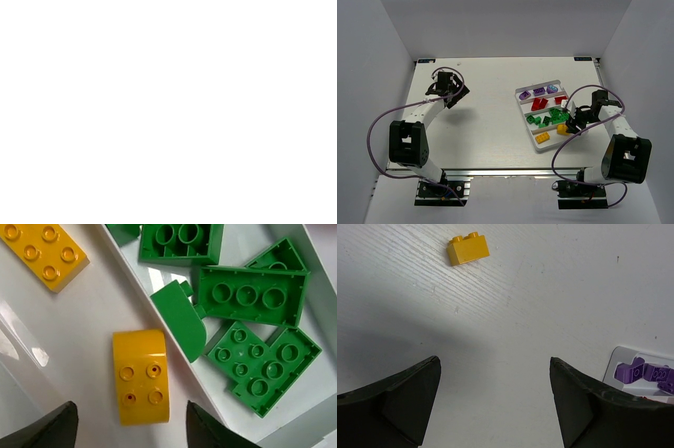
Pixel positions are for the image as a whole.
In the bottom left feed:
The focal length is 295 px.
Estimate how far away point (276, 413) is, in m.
0.225
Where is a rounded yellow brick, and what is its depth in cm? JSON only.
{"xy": [140, 377], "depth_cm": 17.9}
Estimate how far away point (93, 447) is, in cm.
21.1
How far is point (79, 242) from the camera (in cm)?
19.7
